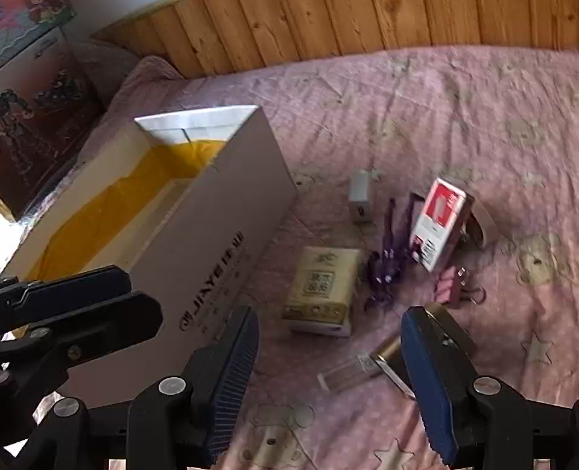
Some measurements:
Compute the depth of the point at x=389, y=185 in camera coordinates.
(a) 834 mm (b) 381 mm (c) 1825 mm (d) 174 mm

b

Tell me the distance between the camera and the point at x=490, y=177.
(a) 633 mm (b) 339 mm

b

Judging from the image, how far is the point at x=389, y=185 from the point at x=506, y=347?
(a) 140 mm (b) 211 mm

b

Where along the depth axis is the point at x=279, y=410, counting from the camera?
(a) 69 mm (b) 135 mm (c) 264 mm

c

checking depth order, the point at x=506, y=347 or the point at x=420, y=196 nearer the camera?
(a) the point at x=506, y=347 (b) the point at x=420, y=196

a

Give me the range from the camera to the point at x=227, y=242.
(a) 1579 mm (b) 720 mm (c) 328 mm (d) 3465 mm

c

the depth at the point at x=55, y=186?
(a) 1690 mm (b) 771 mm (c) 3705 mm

b

